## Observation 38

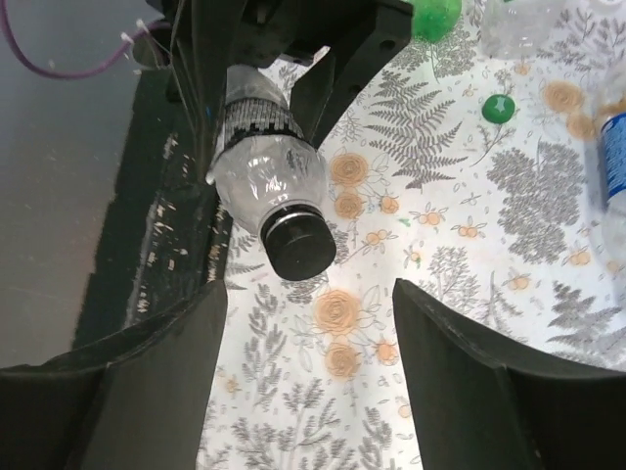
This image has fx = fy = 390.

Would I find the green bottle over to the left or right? Right
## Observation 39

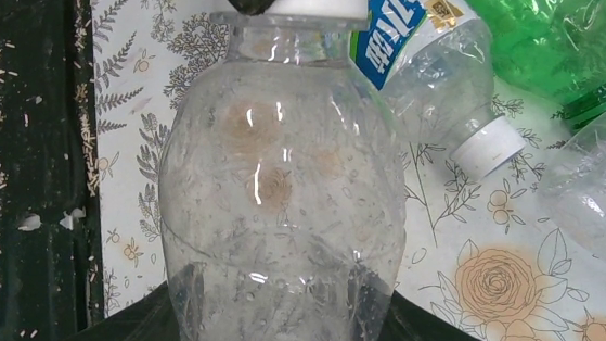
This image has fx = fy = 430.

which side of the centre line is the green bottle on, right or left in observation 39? Right
